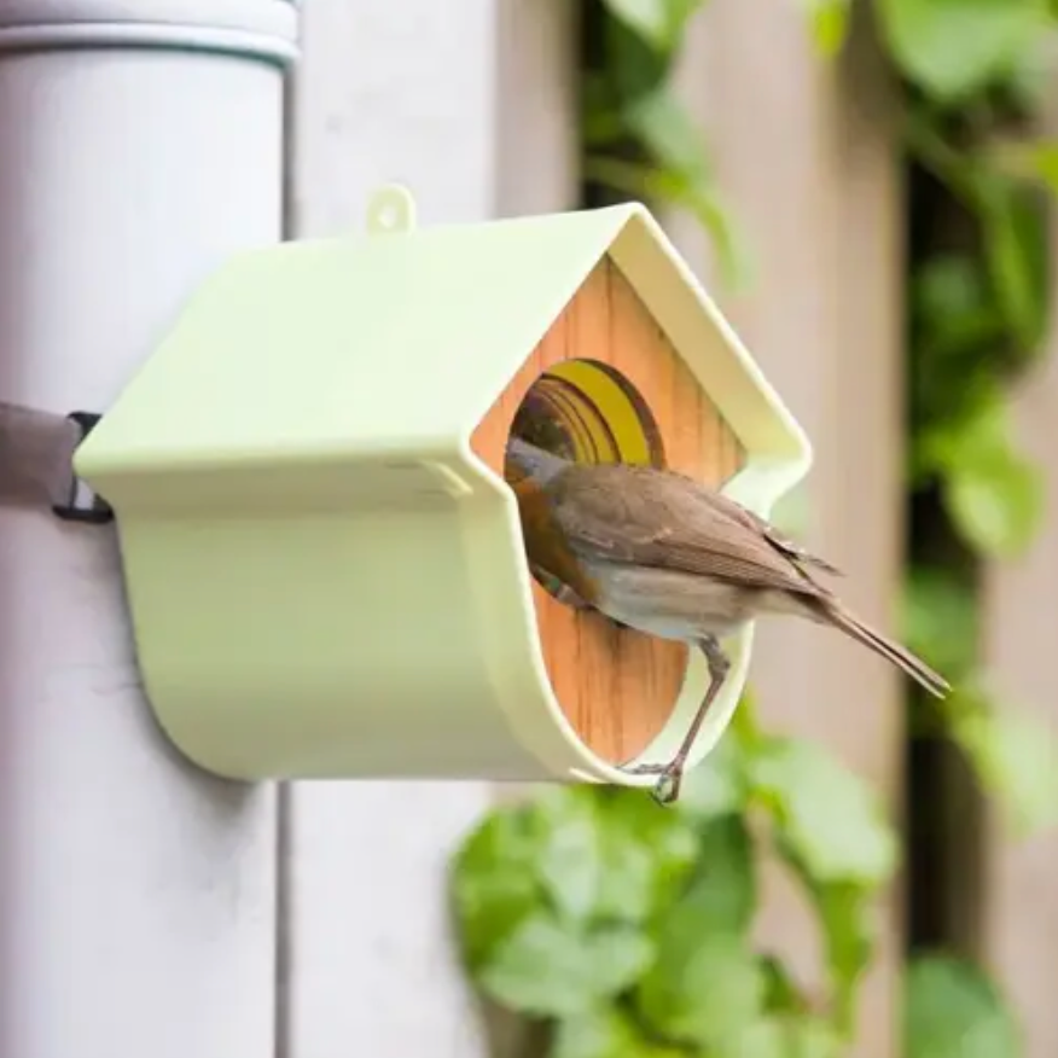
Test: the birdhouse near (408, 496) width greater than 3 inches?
Yes
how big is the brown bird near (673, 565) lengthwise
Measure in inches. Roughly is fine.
6
